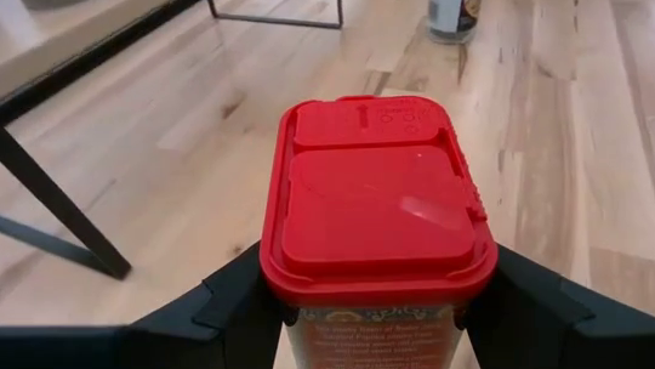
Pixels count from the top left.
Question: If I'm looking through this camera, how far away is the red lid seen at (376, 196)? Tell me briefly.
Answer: It's 8.1 cm away.

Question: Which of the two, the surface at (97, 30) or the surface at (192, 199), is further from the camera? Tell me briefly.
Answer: The surface at (192, 199) is further away.

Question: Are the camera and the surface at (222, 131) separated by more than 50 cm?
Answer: no

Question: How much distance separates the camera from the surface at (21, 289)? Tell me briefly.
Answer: It's 26.0 cm away.

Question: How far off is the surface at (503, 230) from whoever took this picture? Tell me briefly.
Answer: Roughly 26.5 cm from the viewpoint.

